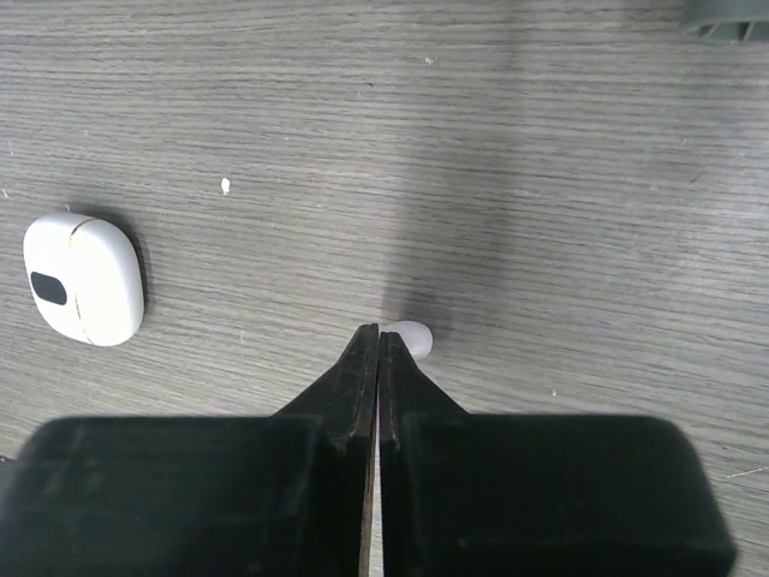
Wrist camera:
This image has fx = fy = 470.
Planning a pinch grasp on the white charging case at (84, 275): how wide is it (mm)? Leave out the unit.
43
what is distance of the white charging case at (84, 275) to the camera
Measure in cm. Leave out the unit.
17.4
